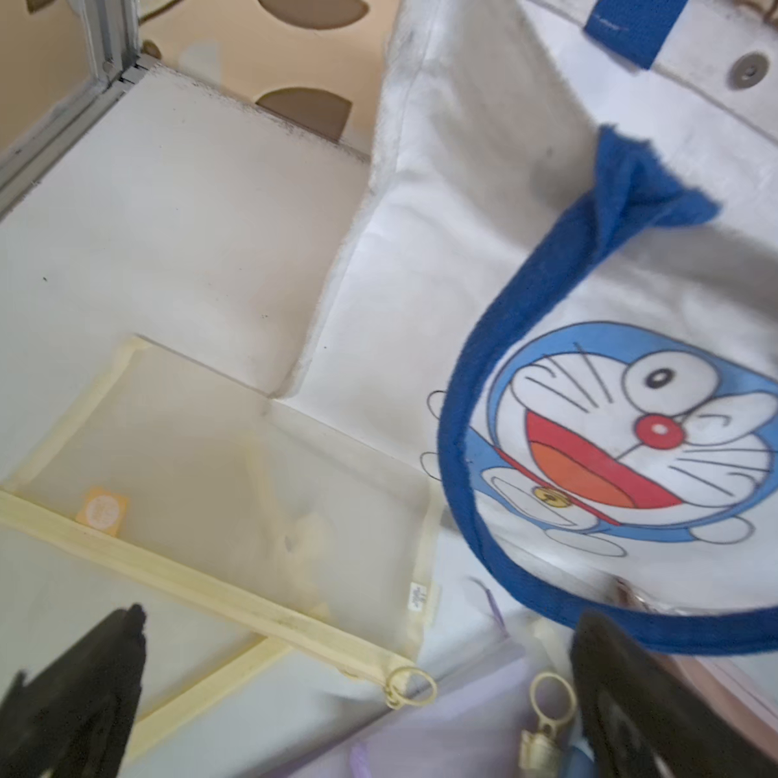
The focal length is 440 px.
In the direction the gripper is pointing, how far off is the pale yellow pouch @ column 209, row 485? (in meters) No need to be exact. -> approx. 0.15 m
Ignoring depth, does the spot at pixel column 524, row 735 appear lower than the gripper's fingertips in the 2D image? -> yes
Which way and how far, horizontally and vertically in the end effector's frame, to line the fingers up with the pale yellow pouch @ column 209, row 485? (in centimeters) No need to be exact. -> left 9 cm / down 8 cm
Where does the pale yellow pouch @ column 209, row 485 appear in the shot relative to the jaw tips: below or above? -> above
